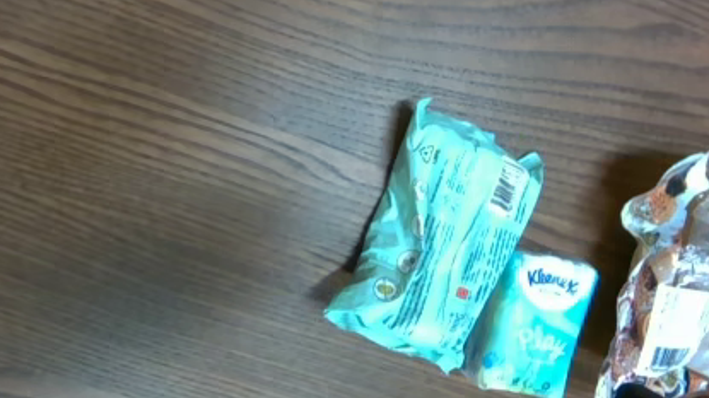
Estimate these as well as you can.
Give an estimate of the overall length of the teal packet near (462, 195). A rough figure will do.
Answer: Roughly 120 mm.
Judging by the image, how wide do you think the teal packet near (462, 195) is? A rough figure will do.
Answer: Somewhere near 69 mm.
